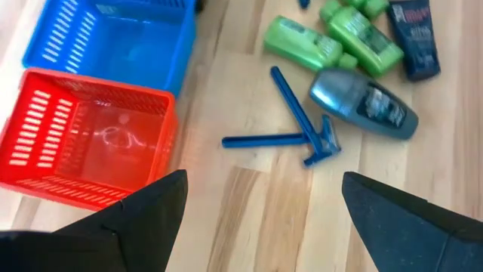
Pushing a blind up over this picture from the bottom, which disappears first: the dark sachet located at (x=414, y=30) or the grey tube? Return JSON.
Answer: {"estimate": "the grey tube"}
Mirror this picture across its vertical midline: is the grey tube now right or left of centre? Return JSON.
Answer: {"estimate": "left"}
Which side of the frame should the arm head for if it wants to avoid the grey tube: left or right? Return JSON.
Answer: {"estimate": "left"}
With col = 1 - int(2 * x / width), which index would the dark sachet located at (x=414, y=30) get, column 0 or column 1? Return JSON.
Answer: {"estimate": "column 0"}
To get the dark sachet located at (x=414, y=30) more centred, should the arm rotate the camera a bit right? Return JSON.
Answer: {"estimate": "yes"}
